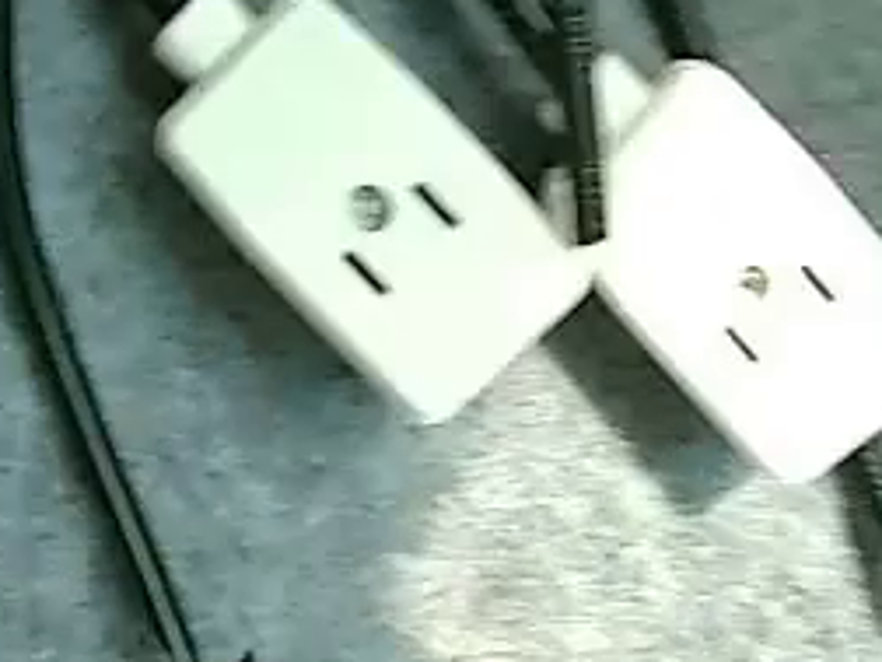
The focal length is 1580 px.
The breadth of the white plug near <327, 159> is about 29 mm.
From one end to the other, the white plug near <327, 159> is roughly 59 mm.
